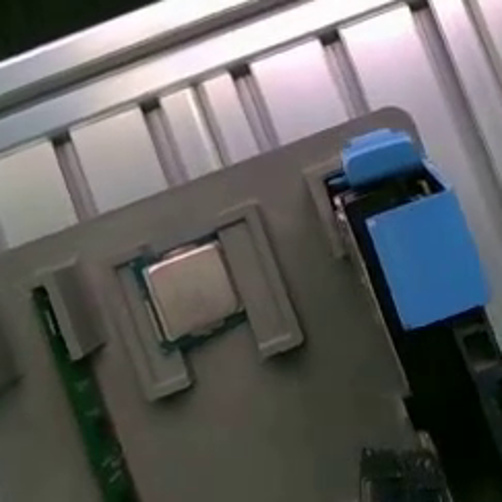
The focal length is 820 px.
What is the Euclidean distance between the square silver processor chip at (195, 294) and the tray at (286, 459) (m)? Use a full sentence. -> From the square silver processor chip to the tray it is 0.075 m.
Looking at this photo, what's the depth of the tray (m)? Use a full sentence. -> Looking through the camera, the tray is about 0.320 m away.
how wide is the square silver processor chip, more than 0.015 m? Write 1 for yes and 0 for no. -> 1
